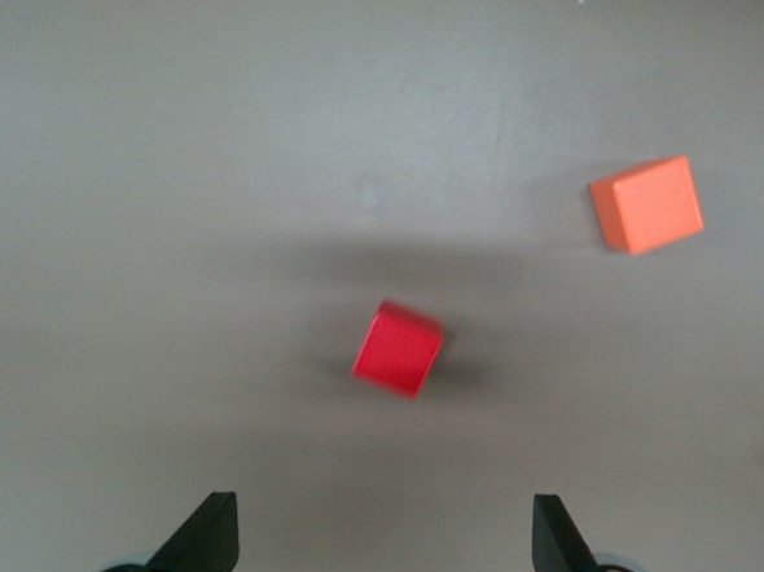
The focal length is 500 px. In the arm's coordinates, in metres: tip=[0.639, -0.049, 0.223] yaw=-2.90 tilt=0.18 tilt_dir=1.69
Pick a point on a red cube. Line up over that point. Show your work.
Red cube: pixel (404, 339)
Spot straight below the gripper: (408, 336)
Offset right in the image: about -0.003 m
Offset up in the image: about -0.001 m
Image right, in the arm's axes = (cos(yaw), sin(yaw)) = (cos(-2.90), sin(-2.90)) = (-0.971, -0.239)
Image up, in the arm's axes = (-sin(yaw), cos(yaw)) = (0.239, -0.971)
Move = offset right * image right + offset up * image up = -0.003 * (-0.971, -0.239) + (-0.001) * (0.239, -0.971) = (0.003, 0.002) m
Target = tip + move = (0.639, -0.049) + (0.003, 0.002) = (0.642, -0.047) m
Distance to move = sqrt(0.003^2 + 0.002^2) = 0.004 m
Lined up before the move (within 0.02 m)? 0.004 < 0.02, so yes
